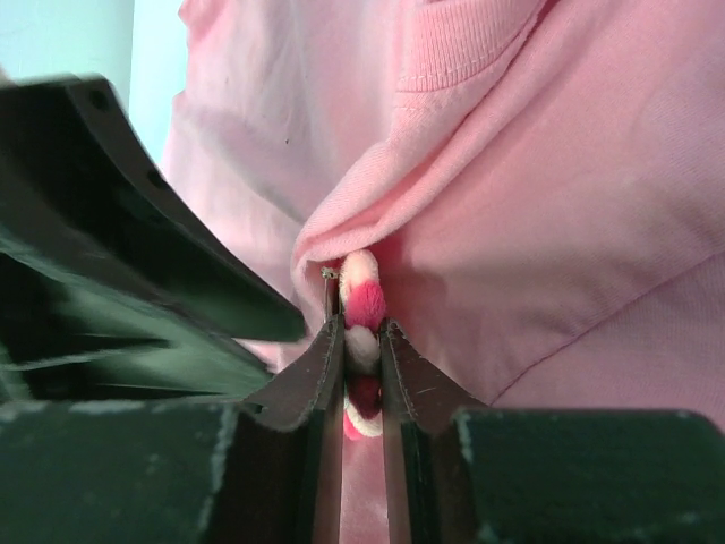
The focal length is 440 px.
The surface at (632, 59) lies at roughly 0.095 m from the camera.
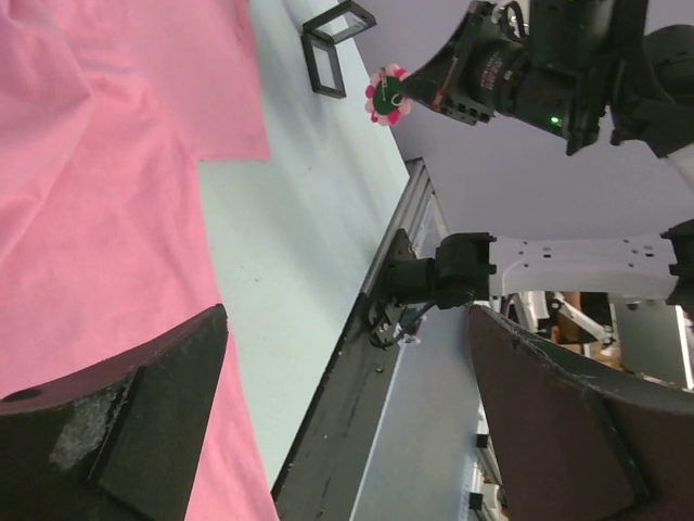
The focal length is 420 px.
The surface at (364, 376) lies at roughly 0.523 m from the camera.
